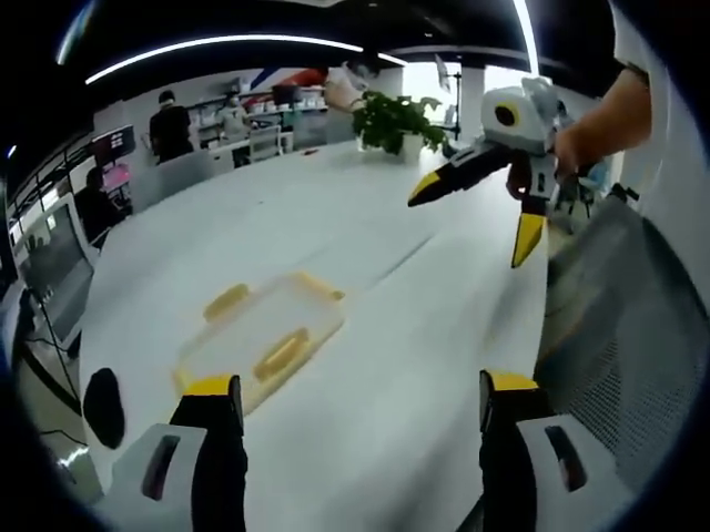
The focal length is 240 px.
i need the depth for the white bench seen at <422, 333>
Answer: The camera is 0.224 m from the white bench seen at <422, 333>.
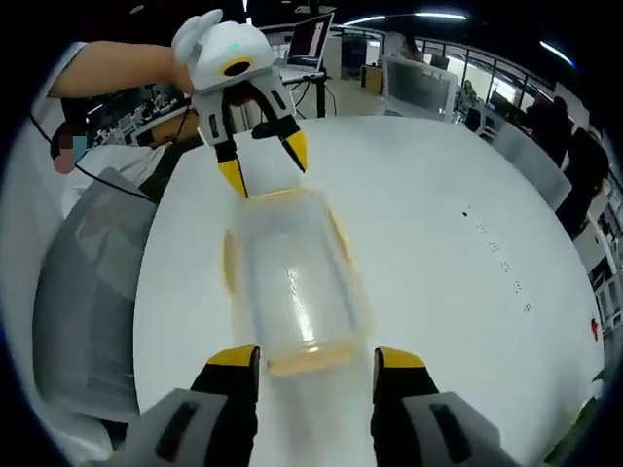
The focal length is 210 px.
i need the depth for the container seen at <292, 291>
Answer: The camera is 0.241 m from the container seen at <292, 291>.
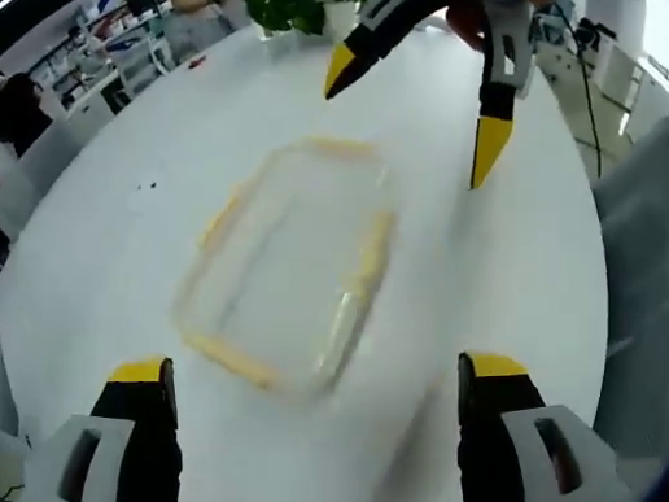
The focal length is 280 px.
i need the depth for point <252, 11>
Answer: The camera is 0.431 m from point <252, 11>.
